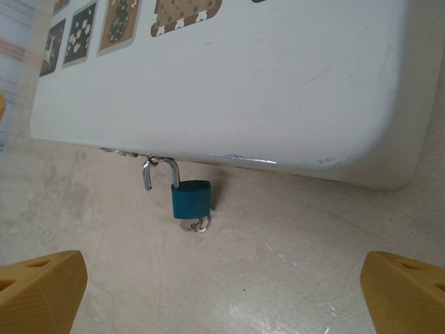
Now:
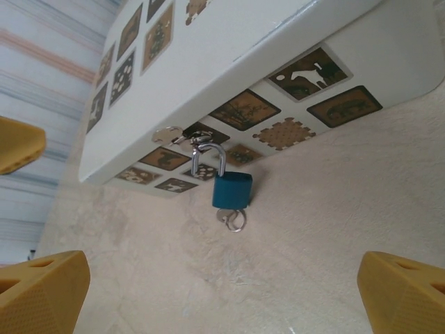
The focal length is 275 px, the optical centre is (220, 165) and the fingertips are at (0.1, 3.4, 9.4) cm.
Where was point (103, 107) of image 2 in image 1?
[58, 58]
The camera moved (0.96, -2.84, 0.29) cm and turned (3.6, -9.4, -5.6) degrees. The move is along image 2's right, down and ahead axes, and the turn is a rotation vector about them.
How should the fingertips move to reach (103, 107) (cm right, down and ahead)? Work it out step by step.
In image 1: (58, 58)
Lens distortion: small
Corrected for the turn = (58, 58) rotated by (-3.6, 9.4, 5.6) degrees = (126, 73)
Parallax in y = 73 − 107 = -34 px
Pixels from centre = 73 − 165 = -92 px
Depth = (focal length × move down − pixels from centre × move ahead) ÷ parallax = (275 × (-2.84) − (-92) × 0.29) ÷ (-34) = (-781 − (-26.68)) ÷ (-34) = -754.32 ÷ (-34) = 22.2 cm
Right of the camera = (x − centre x) × depth ÷ focal length = (103 − 220) × 22.2 ÷ 275 = -9.4 cm
Down from the camera = (y − centre y) × depth ÷ focal length = (107 − 165) × 22.2 ÷ 275 = -4.7 cm
From the fingertips = (right, down, depth) − fingertips = (-9.4, -4.7, 22.2) − (0.1, 3.4, 9.4) = (-9.5, -8.1, 12.8) cm
Between the fingers? no
